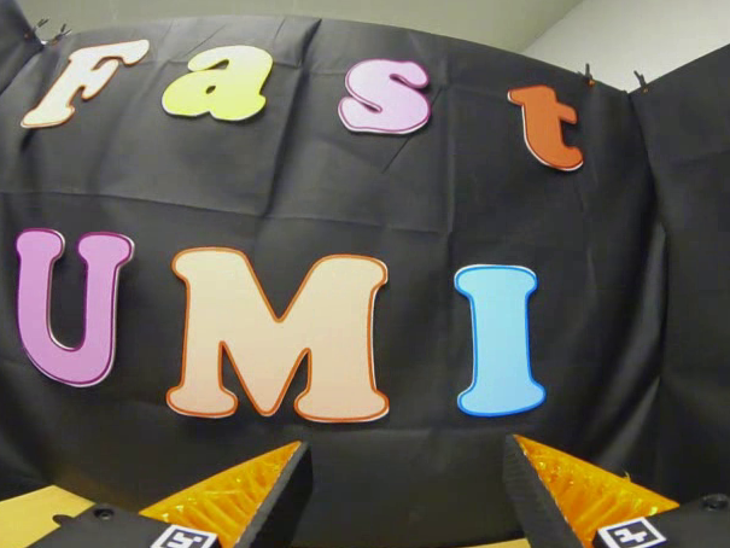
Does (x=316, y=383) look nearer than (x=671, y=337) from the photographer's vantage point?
Yes

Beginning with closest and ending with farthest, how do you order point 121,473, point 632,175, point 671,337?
point 121,473
point 671,337
point 632,175

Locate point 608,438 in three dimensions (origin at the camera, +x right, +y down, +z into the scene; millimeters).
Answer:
(532, 427, 665)

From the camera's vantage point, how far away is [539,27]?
7.366 feet

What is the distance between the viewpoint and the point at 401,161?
0.78 m

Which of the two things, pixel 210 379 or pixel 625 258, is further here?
pixel 625 258

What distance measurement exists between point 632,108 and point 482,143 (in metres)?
0.72

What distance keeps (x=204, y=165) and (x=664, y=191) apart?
3.838 ft

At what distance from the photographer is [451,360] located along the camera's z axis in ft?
2.15

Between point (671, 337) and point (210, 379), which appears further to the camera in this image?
point (671, 337)

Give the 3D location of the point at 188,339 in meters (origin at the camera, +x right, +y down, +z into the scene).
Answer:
(-0.289, 0.120, 0.577)

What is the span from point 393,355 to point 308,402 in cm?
17.0

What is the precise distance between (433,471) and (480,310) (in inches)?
13.58

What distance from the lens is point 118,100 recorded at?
2.238 ft

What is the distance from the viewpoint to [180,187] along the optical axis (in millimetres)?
665

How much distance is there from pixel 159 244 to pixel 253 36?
2.217 ft

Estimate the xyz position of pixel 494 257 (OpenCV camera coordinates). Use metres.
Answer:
(0.253, -0.036, 0.730)

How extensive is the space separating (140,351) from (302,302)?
30.3 centimetres

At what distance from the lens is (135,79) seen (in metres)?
0.71

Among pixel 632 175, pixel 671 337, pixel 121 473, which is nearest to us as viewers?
pixel 121 473

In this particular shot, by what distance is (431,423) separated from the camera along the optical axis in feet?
2.01

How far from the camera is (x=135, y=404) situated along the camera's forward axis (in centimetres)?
54.8

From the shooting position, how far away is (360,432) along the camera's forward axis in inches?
23.45
